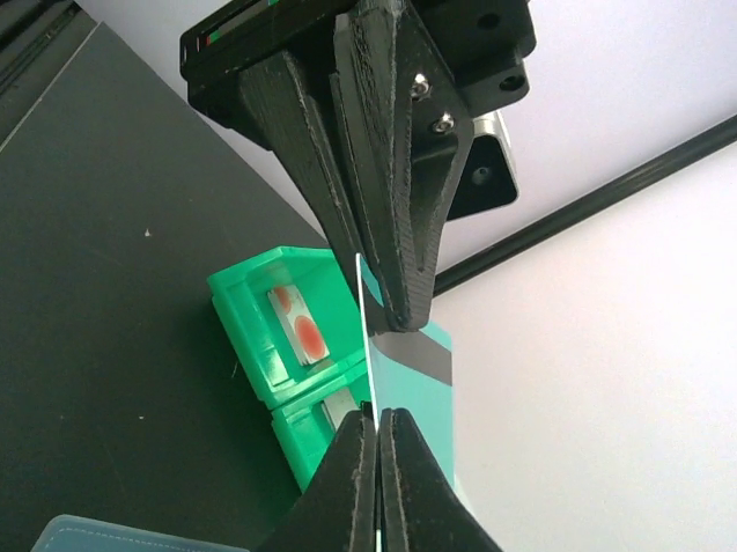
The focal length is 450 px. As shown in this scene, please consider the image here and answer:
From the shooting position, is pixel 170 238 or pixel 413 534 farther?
pixel 170 238

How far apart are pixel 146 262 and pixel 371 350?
303 mm

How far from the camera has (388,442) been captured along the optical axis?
0.254 feet

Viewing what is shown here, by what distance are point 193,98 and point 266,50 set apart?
2.9 centimetres

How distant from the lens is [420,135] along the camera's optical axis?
140 mm

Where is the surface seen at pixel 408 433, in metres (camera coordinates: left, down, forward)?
(-0.007, 0.028, 0.080)

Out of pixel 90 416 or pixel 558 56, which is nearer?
pixel 90 416

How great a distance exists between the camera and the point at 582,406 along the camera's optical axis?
681 millimetres

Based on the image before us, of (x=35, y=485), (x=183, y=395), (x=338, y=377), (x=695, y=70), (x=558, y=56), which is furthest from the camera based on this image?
(x=695, y=70)

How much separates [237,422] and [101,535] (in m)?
0.178

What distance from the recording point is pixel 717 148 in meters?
0.761

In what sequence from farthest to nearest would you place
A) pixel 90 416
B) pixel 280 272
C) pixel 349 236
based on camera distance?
pixel 280 272 → pixel 90 416 → pixel 349 236

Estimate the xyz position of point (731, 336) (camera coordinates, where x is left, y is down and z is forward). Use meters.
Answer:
(-0.500, 0.083, 0.622)

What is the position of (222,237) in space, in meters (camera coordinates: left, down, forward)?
(0.151, -0.040, 0.468)

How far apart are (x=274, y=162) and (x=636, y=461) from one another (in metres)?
0.662

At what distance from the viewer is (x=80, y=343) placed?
0.881 ft

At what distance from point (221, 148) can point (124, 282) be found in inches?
11.56

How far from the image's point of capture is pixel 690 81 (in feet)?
2.297

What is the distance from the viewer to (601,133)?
2.438ft

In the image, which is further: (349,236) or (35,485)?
(35,485)

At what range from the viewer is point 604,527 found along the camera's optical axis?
588 millimetres

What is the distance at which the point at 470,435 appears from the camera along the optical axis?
0.754 m

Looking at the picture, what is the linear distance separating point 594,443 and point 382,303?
0.661 m
